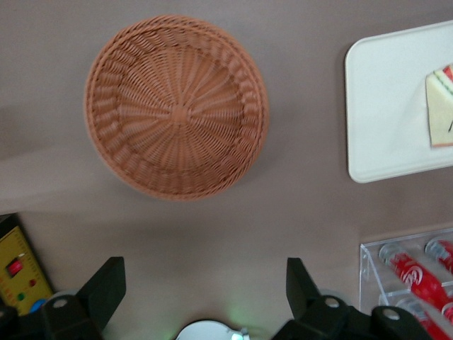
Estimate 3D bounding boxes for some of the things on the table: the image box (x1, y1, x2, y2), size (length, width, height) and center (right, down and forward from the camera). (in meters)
- brown wicker basket: [85, 16, 269, 200]; [0.281, 0.280, 0.060]; [-0.079, -0.092, 0.464] m

